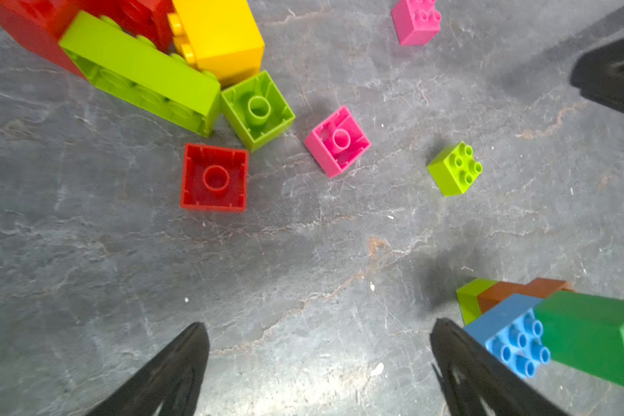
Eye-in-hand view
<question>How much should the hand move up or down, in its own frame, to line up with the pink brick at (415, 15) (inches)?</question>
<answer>In the tool frame, the vertical correction needed to align with the pink brick at (415, 15) is 4.9 in up.</answer>
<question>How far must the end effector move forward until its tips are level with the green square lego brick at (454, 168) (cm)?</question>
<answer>Measured along the approach axis, the fingertips are short of the green square lego brick at (454, 168) by 12.8 cm.</answer>
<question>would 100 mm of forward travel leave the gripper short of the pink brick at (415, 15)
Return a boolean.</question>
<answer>true</answer>
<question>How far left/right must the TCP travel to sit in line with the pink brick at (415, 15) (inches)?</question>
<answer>The off-center distance of the pink brick at (415, 15) from the gripper centerline is 3.3 in to the right.</answer>
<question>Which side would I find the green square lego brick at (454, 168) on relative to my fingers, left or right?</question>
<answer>With respect to the fingers, the green square lego brick at (454, 168) is located on the right.</answer>
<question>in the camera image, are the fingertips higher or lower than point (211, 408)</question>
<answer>The fingertips are higher in the camera image.</answer>
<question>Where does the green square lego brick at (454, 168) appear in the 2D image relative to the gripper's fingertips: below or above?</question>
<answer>The green square lego brick at (454, 168) appears above the gripper's fingertips in the 2D image.</answer>
